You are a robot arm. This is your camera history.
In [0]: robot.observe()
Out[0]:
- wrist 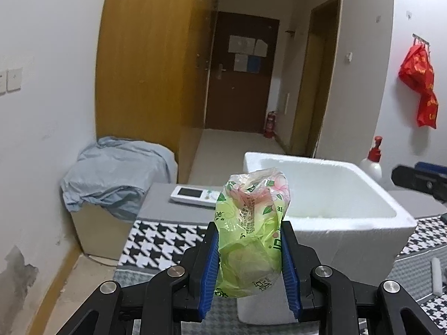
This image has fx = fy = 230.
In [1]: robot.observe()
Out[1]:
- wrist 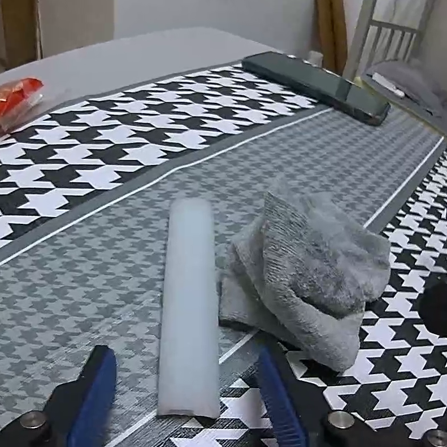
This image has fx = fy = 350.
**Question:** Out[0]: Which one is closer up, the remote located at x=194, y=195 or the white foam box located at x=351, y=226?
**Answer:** The white foam box.

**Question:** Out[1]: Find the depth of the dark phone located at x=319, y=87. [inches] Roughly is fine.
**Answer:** 12 inches.

